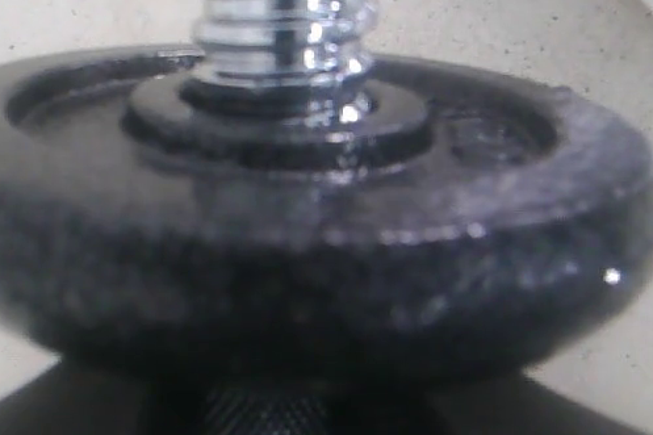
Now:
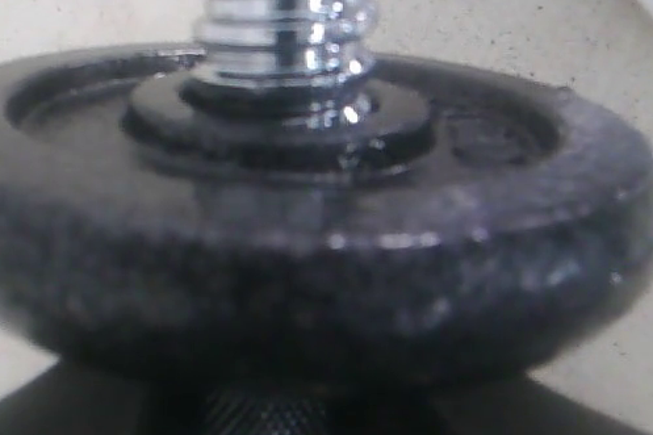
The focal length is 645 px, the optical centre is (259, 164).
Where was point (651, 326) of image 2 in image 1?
out of view
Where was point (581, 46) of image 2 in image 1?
[596, 56]
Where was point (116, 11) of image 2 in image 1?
[131, 15]
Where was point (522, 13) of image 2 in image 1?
[537, 23]
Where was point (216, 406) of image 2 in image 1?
moved
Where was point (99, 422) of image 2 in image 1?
on the gripper
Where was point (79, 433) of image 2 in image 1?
on the gripper
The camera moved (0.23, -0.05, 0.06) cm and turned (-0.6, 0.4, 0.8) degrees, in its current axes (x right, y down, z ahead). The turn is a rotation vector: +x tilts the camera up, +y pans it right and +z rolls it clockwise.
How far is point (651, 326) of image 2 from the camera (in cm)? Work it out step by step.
Same point in image 1: out of view, so can't triangulate
Depth by eye ≈ 17.6 cm
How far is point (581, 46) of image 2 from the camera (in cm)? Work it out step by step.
Same point in image 1: (596, 56)
Lens distortion: small
With the camera's turn undone = (596, 56) rotated by (0.6, -0.4, -0.8) degrees = (589, 45)
Parallax in x = 589 − 581 = 8 px, too small to triangulate
Depth by eye ≈ 17.5 cm
